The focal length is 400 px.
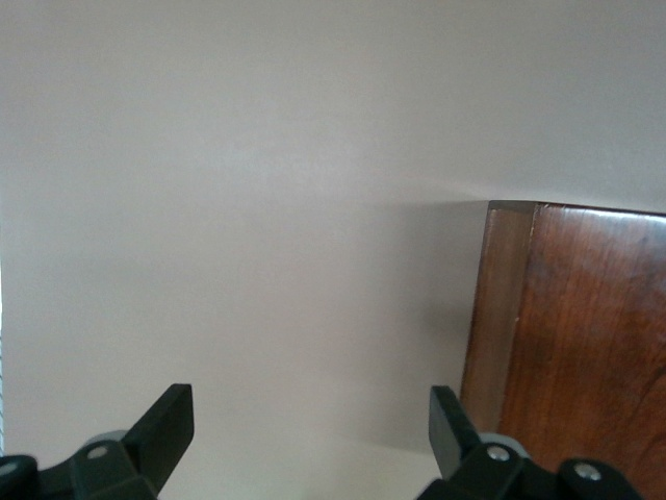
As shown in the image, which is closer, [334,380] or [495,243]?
[495,243]

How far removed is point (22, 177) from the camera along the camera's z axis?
0.699 m

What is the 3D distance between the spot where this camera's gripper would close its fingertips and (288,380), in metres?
0.527

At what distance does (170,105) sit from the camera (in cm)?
64.0

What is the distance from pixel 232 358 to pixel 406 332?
0.293 meters

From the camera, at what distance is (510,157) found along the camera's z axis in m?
0.567

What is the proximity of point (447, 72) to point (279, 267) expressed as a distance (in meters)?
0.380

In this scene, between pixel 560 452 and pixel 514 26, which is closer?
pixel 560 452

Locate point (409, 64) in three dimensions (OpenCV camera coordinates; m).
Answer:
(0.105, -0.272, 0.573)

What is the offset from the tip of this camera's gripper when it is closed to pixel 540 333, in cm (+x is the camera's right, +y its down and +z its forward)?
(20.7, 1.4, 22.1)

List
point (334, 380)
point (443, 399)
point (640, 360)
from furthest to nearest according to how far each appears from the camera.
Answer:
point (334, 380), point (640, 360), point (443, 399)

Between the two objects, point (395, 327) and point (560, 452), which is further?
point (395, 327)

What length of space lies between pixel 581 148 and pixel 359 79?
12.77 inches

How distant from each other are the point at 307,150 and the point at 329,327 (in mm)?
278

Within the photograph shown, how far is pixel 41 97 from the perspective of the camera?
0.674 metres

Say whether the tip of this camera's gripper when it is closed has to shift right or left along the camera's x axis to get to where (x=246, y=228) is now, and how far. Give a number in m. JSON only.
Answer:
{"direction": "left", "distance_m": 0.134}

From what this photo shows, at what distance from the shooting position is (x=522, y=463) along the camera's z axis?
102 millimetres

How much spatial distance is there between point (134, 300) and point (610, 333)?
0.685 m

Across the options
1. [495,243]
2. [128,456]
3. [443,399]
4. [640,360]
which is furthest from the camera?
[495,243]

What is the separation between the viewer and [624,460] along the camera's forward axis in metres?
0.388

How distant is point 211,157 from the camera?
0.640 meters

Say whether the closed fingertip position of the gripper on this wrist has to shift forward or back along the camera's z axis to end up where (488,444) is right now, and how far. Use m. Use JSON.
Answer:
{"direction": "back", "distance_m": 0.052}

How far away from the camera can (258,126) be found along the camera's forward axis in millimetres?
621

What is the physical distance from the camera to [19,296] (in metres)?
0.732

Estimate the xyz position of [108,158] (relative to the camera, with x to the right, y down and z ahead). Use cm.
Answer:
(-38.0, -16.0, 66.9)

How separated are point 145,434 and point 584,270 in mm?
384

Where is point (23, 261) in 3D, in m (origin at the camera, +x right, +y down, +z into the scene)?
(-0.565, 0.013, 0.722)
